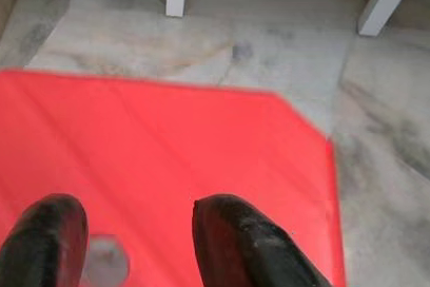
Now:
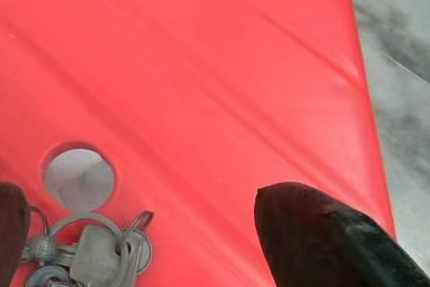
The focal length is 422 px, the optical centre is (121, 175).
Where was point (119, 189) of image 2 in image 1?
[132, 273]
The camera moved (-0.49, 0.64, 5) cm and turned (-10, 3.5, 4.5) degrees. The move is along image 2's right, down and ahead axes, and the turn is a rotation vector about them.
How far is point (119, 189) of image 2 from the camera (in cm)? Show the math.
In image 1: (132, 273)
Lens distortion: small
Without the rotation = (132, 273) rotated by (10, -3.5, -4.5) degrees = (111, 198)
Disparity in y = 198 − 189 = 9 px, too small to triangulate
Depth by eye ≈ 17.9 cm
